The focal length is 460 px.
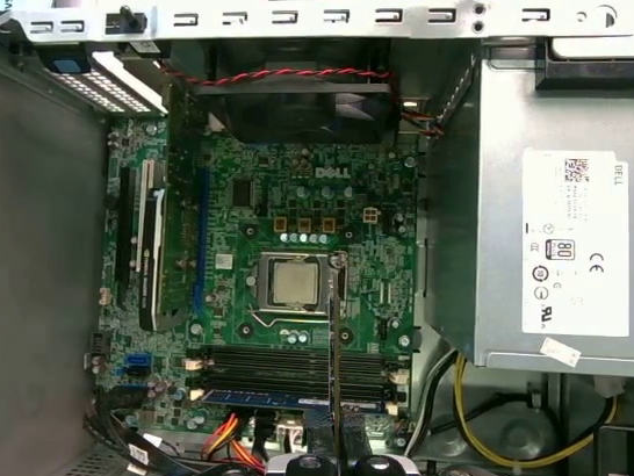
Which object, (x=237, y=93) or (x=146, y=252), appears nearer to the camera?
(x=237, y=93)

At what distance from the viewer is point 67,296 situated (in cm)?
32.2

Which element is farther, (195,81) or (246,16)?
(195,81)

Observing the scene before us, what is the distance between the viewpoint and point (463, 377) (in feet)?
1.12

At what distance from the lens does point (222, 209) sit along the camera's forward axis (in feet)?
1.16

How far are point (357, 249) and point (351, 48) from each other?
167 mm

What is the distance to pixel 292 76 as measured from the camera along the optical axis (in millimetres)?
207

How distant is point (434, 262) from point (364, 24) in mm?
170

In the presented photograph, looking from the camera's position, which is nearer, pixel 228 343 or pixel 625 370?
pixel 625 370

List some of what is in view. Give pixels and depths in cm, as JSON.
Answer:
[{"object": "motherboard", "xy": [281, 197], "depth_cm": 35.1}]

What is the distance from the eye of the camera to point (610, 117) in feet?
0.65

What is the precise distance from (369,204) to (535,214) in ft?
0.52

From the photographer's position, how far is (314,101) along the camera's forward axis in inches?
9.24

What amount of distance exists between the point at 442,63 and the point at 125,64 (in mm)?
174

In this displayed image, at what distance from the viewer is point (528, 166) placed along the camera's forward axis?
20.0cm

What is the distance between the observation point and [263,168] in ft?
1.16

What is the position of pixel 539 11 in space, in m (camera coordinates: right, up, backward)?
(0.091, 0.093, -0.190)

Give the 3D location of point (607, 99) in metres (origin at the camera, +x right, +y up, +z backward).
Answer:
(0.124, 0.059, -0.198)
